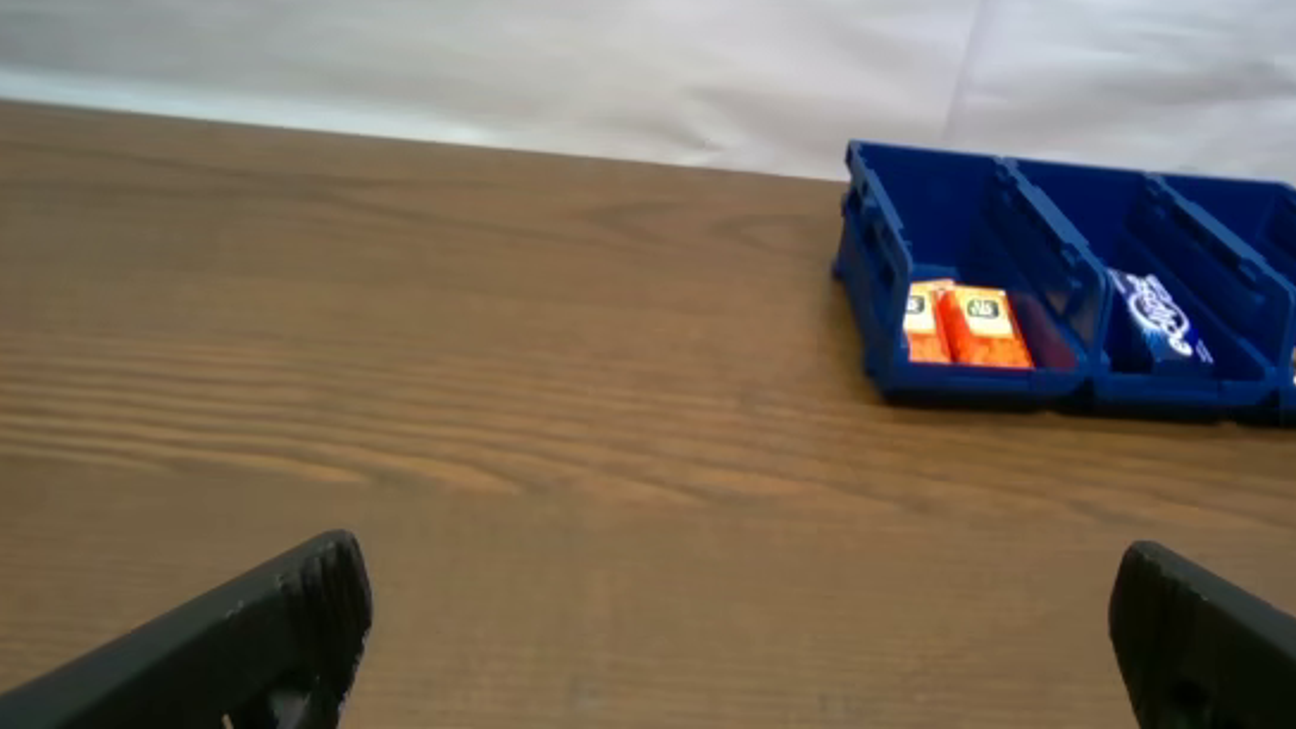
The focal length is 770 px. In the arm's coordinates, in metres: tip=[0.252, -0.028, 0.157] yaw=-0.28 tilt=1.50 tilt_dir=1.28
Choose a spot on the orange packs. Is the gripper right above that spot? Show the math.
Orange packs: at (970, 325)
Spot straight below the gripper: below the picture
Offset right in the picture ≈ 0.128 m
Offset up in the picture ≈ 0.280 m
Picture right, in the arm's axes = (cos(yaw), sin(yaw)) = (cos(-0.28), sin(-0.28)) = (0.961, -0.276)
Picture up, in the arm's axes = (-sin(yaw), cos(yaw)) = (0.276, 0.961)
Move = offset right × picture right + offset up × picture up = 0.128 × (0.961, -0.276) + 0.280 × (0.276, 0.961) = (0.200, 0.234) m
New position = tip + move = (0.252, -0.028) + (0.200, 0.234) = (0.452, 0.206) m
Distance to move = √(0.200² + 0.234²) = 0.308 m
Lined up (within 0.02 m)? 0.308 ≥ 0.02, so no
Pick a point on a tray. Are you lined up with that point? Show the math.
Tray: at (880, 275)
Spot straight below the gripper: below the picture
Offset right in the picture ≈ 0.078 m
Offset up in the picture ≈ 0.293 m
Picture right, in the arm's axes = (cos(yaw), sin(yaw)) = (cos(-0.28), sin(-0.28)) = (0.961, -0.276)
Picture up, in the arm's axes = (-sin(yaw), cos(yaw)) = (0.276, 0.961)
Move = offset right × picture right + offset up × picture up = 0.078 × (0.961, -0.276) + 0.293 × (0.276, 0.961) = (0.156, 0.260) m
New position = tip + move = (0.252, -0.028) + (0.156, 0.260) = (0.408, 0.232) m
Distance to move = √(0.156² + 0.260²) = 0.303 m
Lined up (within 0.02 m)? 0.303 ≥ 0.02, so no
